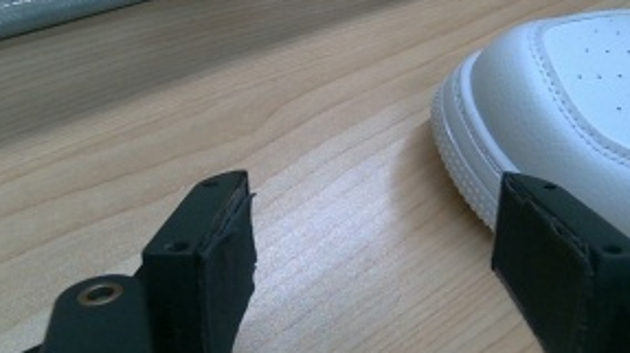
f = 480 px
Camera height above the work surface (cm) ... 14.4
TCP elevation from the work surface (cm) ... 5.6
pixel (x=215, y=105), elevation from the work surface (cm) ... 0.0
